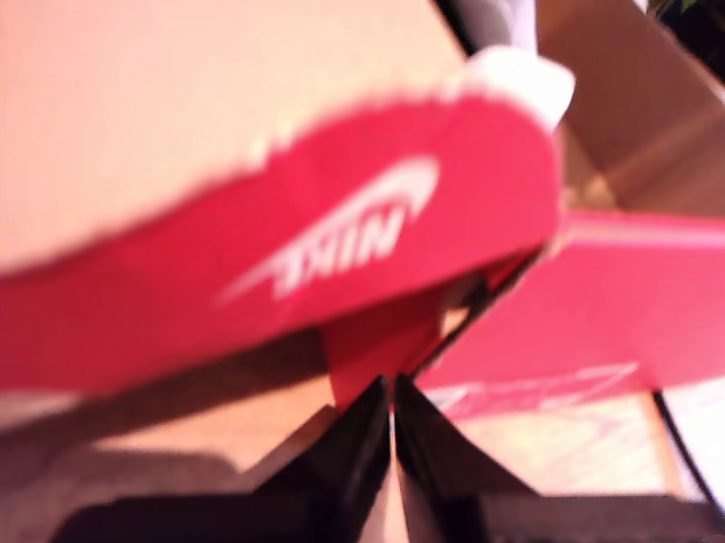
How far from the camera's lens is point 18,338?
6.2cm

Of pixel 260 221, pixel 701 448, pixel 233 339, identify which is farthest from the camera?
pixel 701 448

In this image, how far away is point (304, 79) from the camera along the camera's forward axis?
0.363 feet

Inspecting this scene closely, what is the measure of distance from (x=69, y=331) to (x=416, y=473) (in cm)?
6.0

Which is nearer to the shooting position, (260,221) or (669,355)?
(260,221)

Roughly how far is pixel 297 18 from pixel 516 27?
0.112 meters

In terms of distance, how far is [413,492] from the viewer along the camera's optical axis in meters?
0.098

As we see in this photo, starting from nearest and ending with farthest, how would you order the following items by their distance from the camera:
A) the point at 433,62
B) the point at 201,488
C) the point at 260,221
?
1. the point at 260,221
2. the point at 433,62
3. the point at 201,488

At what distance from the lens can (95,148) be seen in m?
0.112

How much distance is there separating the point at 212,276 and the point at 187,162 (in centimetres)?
5.0

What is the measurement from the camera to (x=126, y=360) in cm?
7.4

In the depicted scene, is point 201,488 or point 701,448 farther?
point 701,448

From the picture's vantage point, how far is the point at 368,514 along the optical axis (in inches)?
3.81

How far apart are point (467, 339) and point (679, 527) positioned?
6.4cm

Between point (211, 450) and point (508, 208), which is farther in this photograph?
point (211, 450)

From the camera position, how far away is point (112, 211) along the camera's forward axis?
0.103 m

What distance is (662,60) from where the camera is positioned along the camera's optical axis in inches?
11.55

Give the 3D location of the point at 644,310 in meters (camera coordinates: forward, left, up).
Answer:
(0.127, -0.069, -0.009)

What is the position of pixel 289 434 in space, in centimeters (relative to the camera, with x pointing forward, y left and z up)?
(17.4, 2.4, -5.4)

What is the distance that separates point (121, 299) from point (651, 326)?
0.134m

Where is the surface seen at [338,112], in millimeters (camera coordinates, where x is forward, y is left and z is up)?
(49, 2, 15)

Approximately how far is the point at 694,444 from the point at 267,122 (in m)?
0.241

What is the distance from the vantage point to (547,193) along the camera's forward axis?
0.070 meters
